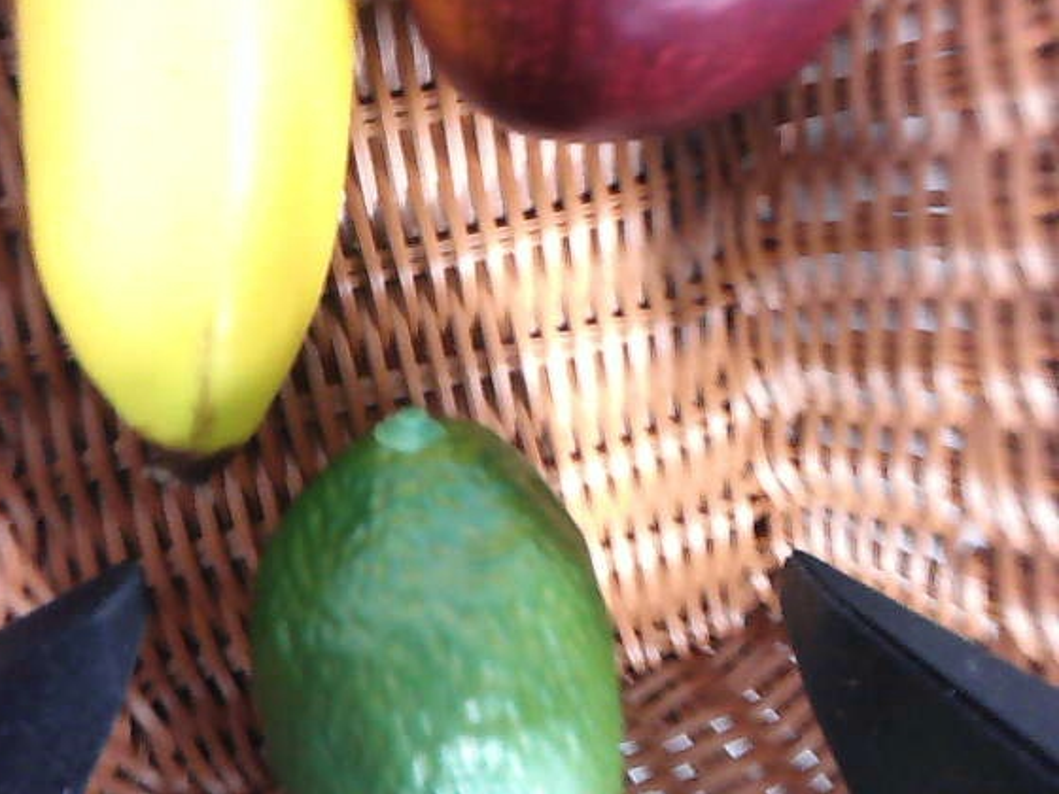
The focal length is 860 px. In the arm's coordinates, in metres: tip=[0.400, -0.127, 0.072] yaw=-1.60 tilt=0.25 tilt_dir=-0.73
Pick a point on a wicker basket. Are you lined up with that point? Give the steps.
Wicker basket: at (643, 411)
Going straight down, the gripper lands at: (474, 579)
Offset right in the image ≈ 0.040 m
Offset up in the image ≈ 0.014 m
Image right, in the arm's axes = (cos(yaw), sin(yaw)) = (cos(-1.60), sin(-1.60)) = (-0.029, -1.000)
Image up, in the arm's axes = (-sin(yaw), cos(yaw)) = (1.000, -0.029)
Move = offset right × image right + offset up × image up = 0.040 × (-0.029, -1.000) + 0.014 × (1.000, -0.029) = (0.013, -0.040) m
New position = tip + move = (0.400, -0.127) + (0.013, -0.040) = (0.413, -0.167) m
Length of the move = √(0.013² + (-0.040)²) = 0.042 m
Lined up (within 0.02 m)? 0.042 ≥ 0.02, so no
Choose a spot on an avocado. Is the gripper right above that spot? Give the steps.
Avocado: at (437, 634)
Going straight down, the gripper lands at: (474, 579)
Offset right in the image ≈ -0.007 m
Offset up in the image ≈ -0.001 m
Image right, in the arm's axes = (cos(yaw), sin(yaw)) = (cos(-1.60), sin(-1.60)) = (-0.029, -1.000)
Image up, in the arm's axes = (-sin(yaw), cos(yaw)) = (1.000, -0.029)
Move = offset right × image right + offset up × image up = -0.007 × (-0.029, -1.000) + (-0.001) × (1.000, -0.029) = (-0.001, 0.007) m
New position = tip + move = (0.400, -0.127) + (-0.001, 0.007) = (0.399, -0.120) m
Length of the move = √((-0.001)² + 0.007²) = 0.007 m
Lined up (within 0.02 m)? 0.007 < 0.02, so yes
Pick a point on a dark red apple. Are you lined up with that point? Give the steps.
Dark red apple: at (636, 4)
Going straight down, the gripper lands at: (474, 579)
Offset right in the image ≈ 0.016 m
Offset up in the image ≈ 0.073 m
Image right, in the arm's axes = (cos(yaw), sin(yaw)) = (cos(-1.60), sin(-1.60)) = (-0.029, -1.000)
Image up, in the arm's axes = (-sin(yaw), cos(yaw)) = (1.000, -0.029)
Move = offset right × image right + offset up × image up = 0.016 × (-0.029, -1.000) + 0.073 × (1.000, -0.029) = (0.073, -0.018) m
New position = tip + move = (0.400, -0.127) + (0.073, -0.018) = (0.473, -0.145) m
Length of the move = √(0.073² + (-0.018)²) = 0.075 m
Lined up (within 0.02 m)? 0.075 ≥ 0.02, so no
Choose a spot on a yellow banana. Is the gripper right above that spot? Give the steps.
Yellow banana: at (184, 163)
Going straight down, the gripper lands at: (474, 579)
Offset right in the image ≈ -0.036 m
Offset up in the image ≈ 0.057 m
Image right, in the arm's axes = (cos(yaw), sin(yaw)) = (cos(-1.60), sin(-1.60)) = (-0.029, -1.000)
Image up, in the arm's axes = (-sin(yaw), cos(yaw)) = (1.000, -0.029)
Move = offset right × image right + offset up × image up = -0.036 × (-0.029, -1.000) + 0.057 × (1.000, -0.029) = (0.058, 0.034) m
New position = tip + move = (0.400, -0.127) + (0.058, 0.034) = (0.458, -0.093) m
Length of the move = √(0.058² + 0.034²) = 0.067 m
Lined up (within 0.02 m)? 0.067 ≥ 0.02, so no
